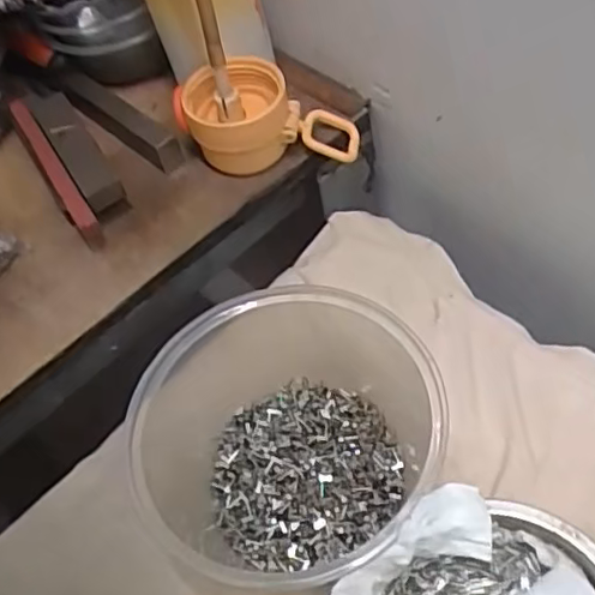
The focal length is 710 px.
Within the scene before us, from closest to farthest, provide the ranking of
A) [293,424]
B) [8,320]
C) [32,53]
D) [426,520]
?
[426,520] → [293,424] → [8,320] → [32,53]

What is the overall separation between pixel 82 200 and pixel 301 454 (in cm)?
20.5

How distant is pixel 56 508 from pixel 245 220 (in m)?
0.206

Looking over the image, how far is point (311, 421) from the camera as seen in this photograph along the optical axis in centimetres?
38.0

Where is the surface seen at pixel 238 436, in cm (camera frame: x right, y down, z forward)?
(-3.2, 7.5, 38.4)

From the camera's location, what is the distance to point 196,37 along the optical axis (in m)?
0.436

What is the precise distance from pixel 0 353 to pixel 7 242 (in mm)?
77

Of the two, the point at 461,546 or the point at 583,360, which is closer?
the point at 461,546

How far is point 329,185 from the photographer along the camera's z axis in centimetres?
50.2

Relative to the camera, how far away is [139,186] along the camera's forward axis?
47.6 centimetres

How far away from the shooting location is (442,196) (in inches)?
19.86

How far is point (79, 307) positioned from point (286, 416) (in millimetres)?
142

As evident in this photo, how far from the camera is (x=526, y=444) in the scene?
0.369 metres

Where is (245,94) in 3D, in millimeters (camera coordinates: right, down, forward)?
(-34, -132, 465)

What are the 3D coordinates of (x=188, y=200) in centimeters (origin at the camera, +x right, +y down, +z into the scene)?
(-7.0, -6.2, 45.8)

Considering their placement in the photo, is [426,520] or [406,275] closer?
[426,520]

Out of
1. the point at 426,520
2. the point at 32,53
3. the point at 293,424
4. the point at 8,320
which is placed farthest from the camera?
the point at 32,53

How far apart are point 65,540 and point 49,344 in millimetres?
109

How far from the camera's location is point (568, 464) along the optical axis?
0.358m

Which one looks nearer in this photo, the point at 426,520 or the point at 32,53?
the point at 426,520

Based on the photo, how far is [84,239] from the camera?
44.4 centimetres

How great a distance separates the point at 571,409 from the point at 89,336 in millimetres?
272

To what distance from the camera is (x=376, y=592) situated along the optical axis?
1.037 feet
